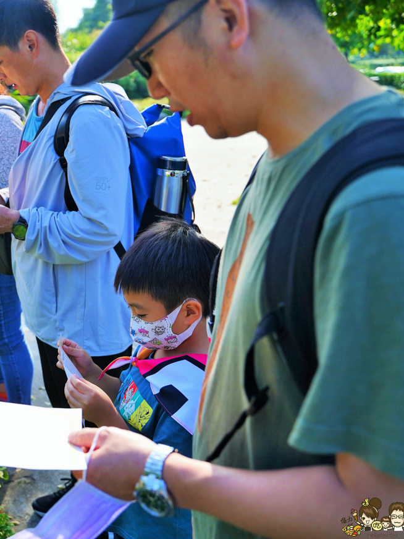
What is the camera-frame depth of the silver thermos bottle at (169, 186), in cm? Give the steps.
Opposite edges: (175, 156), (169, 214)
Actual size parallel to the image plane ≈ 25.4 cm
Size in the image = √((175 - 169)² + (214 - 156)²) = 58 px
Focal length ≈ 530 px
Distance = focal length · actual size / size in the image = 530 · 25.4 / 58 = 232.1 cm
